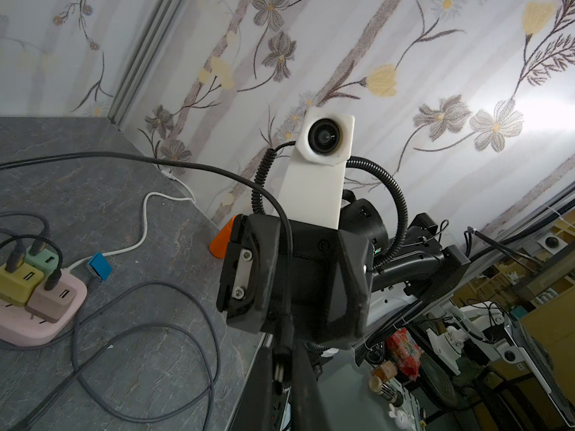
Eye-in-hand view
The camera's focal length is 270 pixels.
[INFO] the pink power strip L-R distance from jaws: left by 337 mm
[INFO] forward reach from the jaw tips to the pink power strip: 172 mm
